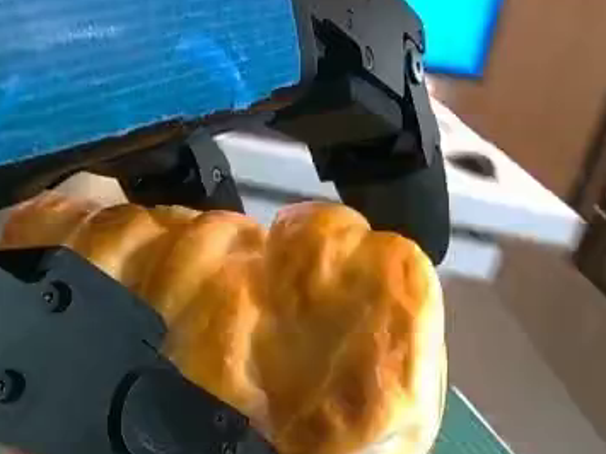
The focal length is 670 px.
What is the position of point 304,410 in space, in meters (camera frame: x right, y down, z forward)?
(0.000, 0.030, 0.109)

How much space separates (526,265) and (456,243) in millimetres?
2106

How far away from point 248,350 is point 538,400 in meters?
2.036

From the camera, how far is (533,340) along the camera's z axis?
231.3 cm

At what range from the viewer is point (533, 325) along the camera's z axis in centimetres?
242.2

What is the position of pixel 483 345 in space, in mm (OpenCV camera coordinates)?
(607, 399, 2208)

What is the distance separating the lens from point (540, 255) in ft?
10.343

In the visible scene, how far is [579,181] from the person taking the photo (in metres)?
3.136

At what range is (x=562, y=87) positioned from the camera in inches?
118.80

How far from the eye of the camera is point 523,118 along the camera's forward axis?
307.2 centimetres

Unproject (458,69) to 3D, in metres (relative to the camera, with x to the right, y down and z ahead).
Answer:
(0.262, -0.263, 1.145)

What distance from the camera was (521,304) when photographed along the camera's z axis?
101.04 inches

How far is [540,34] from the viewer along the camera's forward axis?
9.713 feet

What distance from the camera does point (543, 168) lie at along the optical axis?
10.282ft
